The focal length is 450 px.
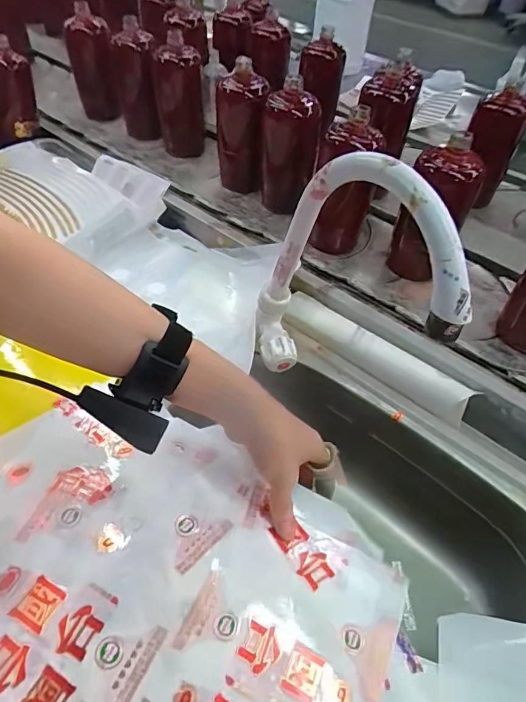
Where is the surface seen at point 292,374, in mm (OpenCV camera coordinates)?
(38, 30, 587)

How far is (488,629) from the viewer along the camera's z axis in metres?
0.398

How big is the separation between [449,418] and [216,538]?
11.37 inches

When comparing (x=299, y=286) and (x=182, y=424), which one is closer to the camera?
(x=182, y=424)

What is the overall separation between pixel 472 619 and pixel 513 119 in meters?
0.723

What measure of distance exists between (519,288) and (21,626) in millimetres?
602

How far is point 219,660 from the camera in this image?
333mm

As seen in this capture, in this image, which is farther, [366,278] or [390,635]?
[366,278]

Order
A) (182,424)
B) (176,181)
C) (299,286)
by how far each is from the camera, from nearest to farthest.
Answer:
1. (182,424)
2. (299,286)
3. (176,181)

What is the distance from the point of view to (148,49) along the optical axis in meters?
0.762

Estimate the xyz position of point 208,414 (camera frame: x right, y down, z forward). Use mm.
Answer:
(-45, 52, 370)

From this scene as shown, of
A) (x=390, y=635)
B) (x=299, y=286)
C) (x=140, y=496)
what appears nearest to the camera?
(x=390, y=635)

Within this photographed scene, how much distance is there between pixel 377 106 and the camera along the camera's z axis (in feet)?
2.198

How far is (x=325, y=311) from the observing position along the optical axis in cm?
58.5

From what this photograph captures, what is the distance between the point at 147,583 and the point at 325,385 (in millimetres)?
303

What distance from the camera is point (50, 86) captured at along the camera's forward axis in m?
1.145

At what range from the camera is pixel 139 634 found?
0.339 m

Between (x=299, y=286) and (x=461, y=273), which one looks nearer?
(x=461, y=273)

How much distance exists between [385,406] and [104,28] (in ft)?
2.662

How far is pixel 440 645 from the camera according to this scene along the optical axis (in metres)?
0.385

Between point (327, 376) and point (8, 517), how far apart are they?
0.363 metres

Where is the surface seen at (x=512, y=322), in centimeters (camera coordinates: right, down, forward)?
(31.9, -3.7, 57.7)

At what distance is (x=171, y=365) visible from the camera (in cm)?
33.3
